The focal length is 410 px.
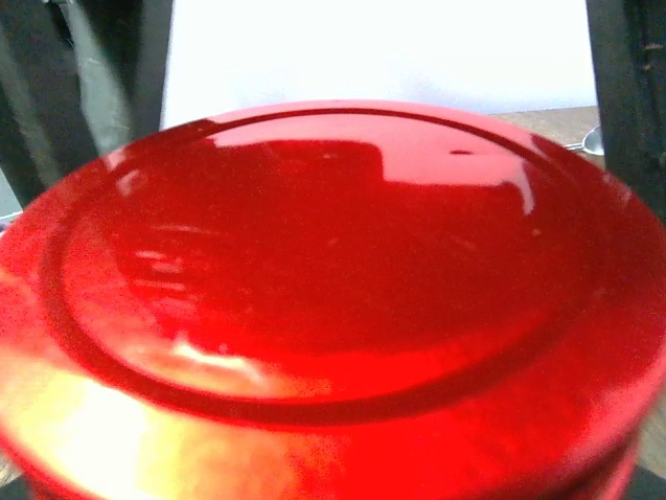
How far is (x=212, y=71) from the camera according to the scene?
54.4cm

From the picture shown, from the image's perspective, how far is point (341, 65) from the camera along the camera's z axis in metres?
0.545

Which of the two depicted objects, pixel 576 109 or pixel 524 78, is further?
pixel 524 78

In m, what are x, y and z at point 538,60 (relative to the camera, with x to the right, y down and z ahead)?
(0.280, -0.258, 0.551)

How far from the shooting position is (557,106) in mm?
582

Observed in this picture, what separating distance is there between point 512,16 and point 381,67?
7.02 inches

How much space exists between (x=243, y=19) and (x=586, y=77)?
47.3cm

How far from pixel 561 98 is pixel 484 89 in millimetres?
115

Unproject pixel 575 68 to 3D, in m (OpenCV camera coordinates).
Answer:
(0.334, -0.250, 0.557)

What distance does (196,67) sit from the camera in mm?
540

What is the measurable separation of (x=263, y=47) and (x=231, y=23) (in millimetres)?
48

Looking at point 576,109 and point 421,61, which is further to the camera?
point 421,61

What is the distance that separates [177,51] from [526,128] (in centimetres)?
44.5

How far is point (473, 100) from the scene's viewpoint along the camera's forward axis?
57.5cm

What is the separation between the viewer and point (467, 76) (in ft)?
1.832

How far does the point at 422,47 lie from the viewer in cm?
53.8

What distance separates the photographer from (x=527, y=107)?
58.1 centimetres

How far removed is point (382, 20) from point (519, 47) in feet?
0.619

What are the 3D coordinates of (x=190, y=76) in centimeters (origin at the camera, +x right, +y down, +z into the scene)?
(-19.2, -23.4, 54.6)

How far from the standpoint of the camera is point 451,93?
1.866 feet
